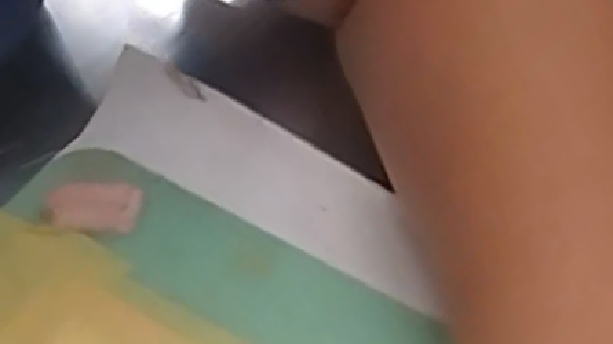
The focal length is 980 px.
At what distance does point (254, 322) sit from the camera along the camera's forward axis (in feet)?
1.056

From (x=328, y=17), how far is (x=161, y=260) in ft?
0.391

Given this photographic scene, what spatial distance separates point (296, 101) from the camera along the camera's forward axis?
39.1 centimetres

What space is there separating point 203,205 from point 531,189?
127 millimetres

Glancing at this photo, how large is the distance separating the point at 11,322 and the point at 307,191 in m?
0.112

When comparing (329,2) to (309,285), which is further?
(329,2)

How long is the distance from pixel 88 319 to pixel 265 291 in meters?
0.059

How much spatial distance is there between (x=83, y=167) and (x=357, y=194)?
3.91 inches

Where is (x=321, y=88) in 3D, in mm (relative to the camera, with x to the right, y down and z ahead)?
(6, -33, 388)

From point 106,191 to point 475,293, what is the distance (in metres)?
0.144

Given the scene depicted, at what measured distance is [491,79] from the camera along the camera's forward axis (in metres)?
0.293

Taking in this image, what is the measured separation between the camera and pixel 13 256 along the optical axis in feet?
1.077

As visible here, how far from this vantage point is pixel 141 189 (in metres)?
0.348

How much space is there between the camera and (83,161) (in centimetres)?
35.2

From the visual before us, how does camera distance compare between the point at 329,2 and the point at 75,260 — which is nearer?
the point at 75,260

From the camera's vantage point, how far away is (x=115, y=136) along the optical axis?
14.41 inches

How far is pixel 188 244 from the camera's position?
1.106ft

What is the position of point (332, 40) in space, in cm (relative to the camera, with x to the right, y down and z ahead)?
(1.0, -5.2, 38.8)

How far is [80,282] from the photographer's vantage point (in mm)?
325

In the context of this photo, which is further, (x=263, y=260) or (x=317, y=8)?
(x=317, y=8)

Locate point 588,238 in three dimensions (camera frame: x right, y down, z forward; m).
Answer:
(0.074, 0.017, 0.259)
